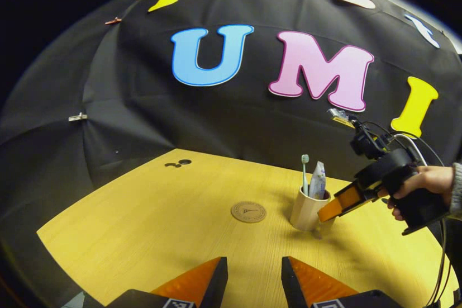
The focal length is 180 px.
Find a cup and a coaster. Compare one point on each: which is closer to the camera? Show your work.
Cup: pixel (308, 209), depth ≈ 37.4 cm
Coaster: pixel (248, 212), depth ≈ 45.0 cm
Depths: 37.4 < 45.0
Answer: cup
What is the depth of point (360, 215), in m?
0.494
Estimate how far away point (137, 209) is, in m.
0.378
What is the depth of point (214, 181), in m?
0.571
